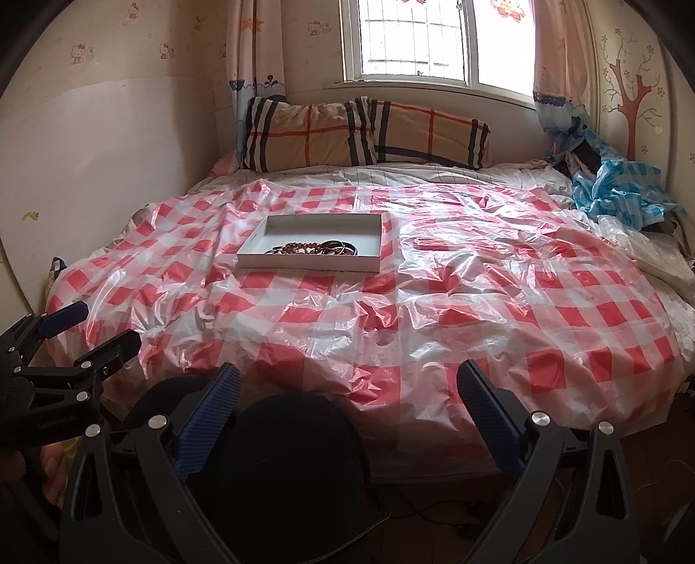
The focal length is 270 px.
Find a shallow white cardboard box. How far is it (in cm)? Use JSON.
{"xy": [360, 230], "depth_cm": 62.5}
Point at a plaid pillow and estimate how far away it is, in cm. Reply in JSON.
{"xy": [286, 136], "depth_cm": 106.2}
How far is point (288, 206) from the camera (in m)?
0.829
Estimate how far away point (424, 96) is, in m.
1.041
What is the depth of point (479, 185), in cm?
85.5
